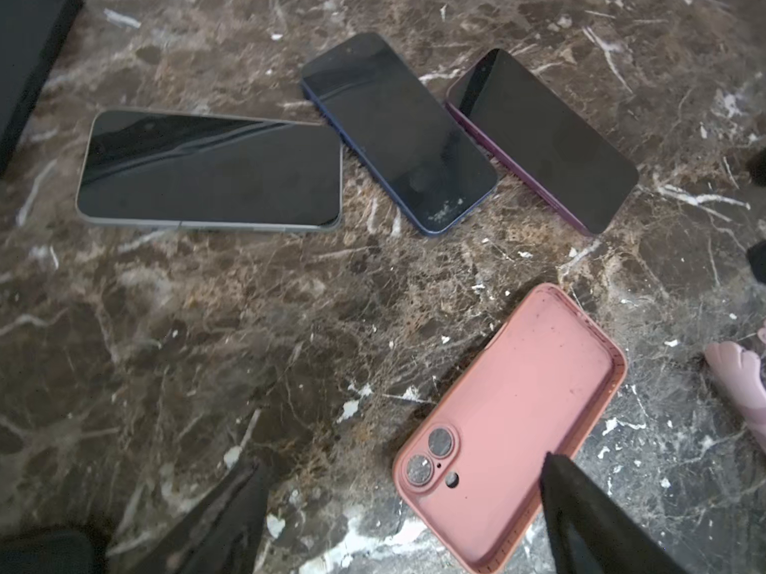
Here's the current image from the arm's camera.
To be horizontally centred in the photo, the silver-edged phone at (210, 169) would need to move right.
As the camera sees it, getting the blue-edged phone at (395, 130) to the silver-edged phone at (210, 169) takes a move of 0.113 m to the left, 0.033 m down and 0.026 m back.
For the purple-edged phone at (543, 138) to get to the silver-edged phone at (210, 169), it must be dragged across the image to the left.
